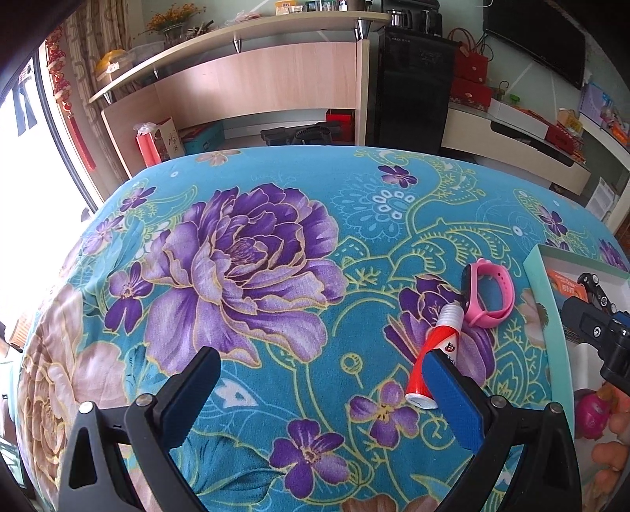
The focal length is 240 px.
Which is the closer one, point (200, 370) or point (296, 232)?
point (200, 370)

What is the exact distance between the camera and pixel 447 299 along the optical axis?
168mm

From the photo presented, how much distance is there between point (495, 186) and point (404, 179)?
0.144 metres

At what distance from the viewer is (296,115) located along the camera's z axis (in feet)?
4.066

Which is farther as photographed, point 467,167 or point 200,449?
point 467,167

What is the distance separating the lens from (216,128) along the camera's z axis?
1.243 meters

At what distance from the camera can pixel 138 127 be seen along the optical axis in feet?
2.619

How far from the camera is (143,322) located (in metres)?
0.160

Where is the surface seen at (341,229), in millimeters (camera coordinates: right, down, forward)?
(19, -42, 208)

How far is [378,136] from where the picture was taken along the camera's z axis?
1017 mm

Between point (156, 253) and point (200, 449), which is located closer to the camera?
point (200, 449)

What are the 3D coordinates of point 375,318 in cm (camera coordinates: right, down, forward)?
(3.9, 2.7, 16.2)

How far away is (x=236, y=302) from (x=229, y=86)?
1372 millimetres

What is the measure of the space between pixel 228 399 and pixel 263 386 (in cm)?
2.4

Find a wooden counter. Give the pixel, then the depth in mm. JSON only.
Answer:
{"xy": [256, 79], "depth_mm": 913}

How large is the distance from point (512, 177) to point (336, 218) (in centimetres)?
31.4

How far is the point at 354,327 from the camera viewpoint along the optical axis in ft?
0.518

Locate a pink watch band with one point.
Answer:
(488,294)

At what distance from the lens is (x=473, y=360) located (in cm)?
13.9
